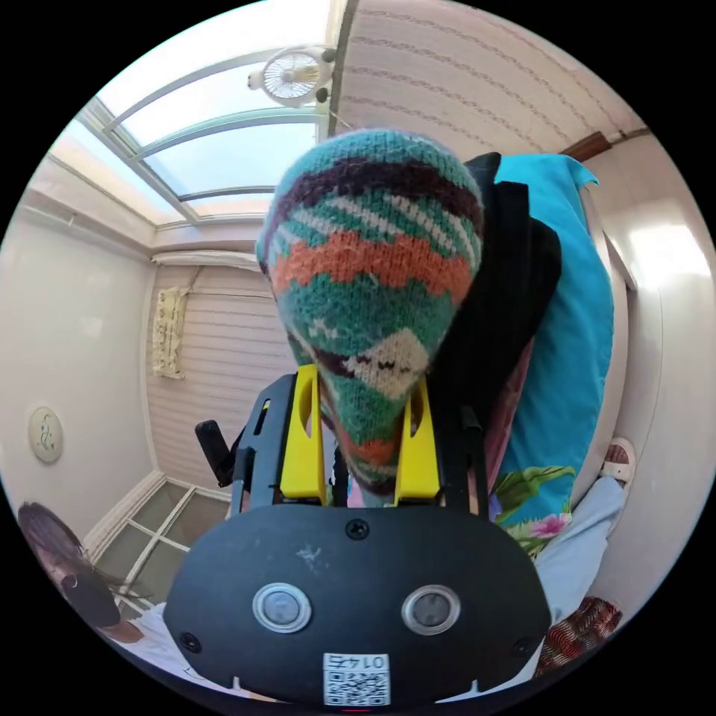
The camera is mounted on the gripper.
the point at (431, 523) depth	0.04 m
the point at (346, 533) camera distance	0.04 m
viewer distance to the point at (449, 532)	0.04 m
